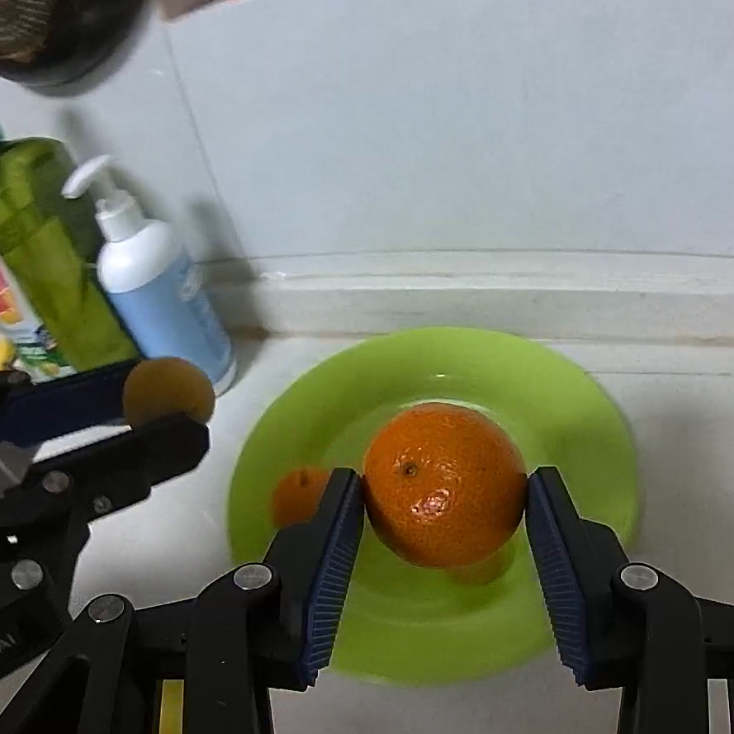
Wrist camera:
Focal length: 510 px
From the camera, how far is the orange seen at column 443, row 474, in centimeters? Approximately 10.9 centimeters
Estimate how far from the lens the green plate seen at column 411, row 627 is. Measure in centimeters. Approximately 20.8 centimeters
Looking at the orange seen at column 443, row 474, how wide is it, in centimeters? Approximately 3.8 centimeters
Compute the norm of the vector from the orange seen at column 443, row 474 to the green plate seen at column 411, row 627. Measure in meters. Approximately 0.142 meters
